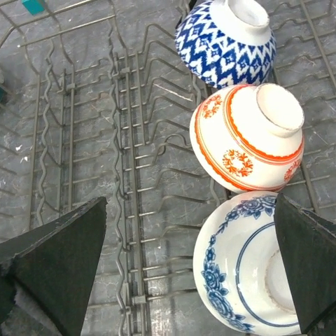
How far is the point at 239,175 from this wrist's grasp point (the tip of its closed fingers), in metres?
0.106

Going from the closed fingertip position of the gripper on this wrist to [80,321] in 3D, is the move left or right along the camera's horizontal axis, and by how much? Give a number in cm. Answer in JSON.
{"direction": "left", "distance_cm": 4.4}

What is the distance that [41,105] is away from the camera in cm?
46.0

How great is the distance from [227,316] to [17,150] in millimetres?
368

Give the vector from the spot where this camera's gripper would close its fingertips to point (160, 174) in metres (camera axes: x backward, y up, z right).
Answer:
(-0.199, 0.010, -0.019)

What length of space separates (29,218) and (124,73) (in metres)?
0.227

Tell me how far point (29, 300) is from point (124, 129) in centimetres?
32.1

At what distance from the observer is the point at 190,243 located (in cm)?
31.2

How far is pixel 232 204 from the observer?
238 mm

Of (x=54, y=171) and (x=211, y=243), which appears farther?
(x=54, y=171)

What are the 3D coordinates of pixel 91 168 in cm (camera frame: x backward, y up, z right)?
(-38.8, 0.0, -9.5)

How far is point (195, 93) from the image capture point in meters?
0.376

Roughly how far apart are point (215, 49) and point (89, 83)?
0.725 feet

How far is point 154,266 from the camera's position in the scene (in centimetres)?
31.4

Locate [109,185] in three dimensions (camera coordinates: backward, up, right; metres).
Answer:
(-0.370, -0.021, -0.069)

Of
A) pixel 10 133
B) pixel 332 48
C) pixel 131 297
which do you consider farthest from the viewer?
pixel 10 133

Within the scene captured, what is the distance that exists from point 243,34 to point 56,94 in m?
0.294

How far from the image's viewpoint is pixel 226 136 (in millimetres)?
244

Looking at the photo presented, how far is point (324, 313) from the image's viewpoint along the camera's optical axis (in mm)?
89

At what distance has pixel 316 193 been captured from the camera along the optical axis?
28.7 centimetres

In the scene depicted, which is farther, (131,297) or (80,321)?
(131,297)

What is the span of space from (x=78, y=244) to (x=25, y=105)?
1.370ft

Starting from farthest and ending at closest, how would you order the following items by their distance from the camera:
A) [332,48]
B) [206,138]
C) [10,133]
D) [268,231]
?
[10,133] → [332,48] → [206,138] → [268,231]

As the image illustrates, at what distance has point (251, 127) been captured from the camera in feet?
0.779

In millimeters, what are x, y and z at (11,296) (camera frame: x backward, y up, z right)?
(-75, -31, -37)

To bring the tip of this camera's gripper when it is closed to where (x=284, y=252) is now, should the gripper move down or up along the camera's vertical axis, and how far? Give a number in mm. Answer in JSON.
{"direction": "down", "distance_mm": 20}

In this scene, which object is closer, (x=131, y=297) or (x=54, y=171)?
(x=131, y=297)
